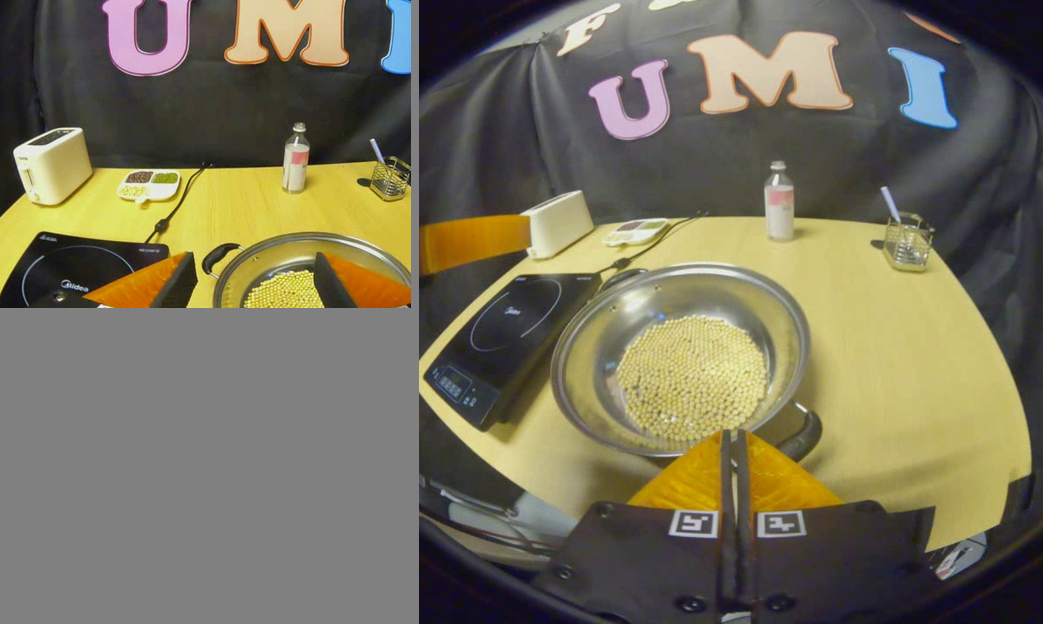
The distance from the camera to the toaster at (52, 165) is 54 cm.
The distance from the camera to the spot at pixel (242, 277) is 29 cm.
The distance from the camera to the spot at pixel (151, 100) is 70 cm.
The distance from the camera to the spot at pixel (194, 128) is 72 cm.
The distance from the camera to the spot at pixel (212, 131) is 71 cm.
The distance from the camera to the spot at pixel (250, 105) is 66 cm.
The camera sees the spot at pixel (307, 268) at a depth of 32 cm.
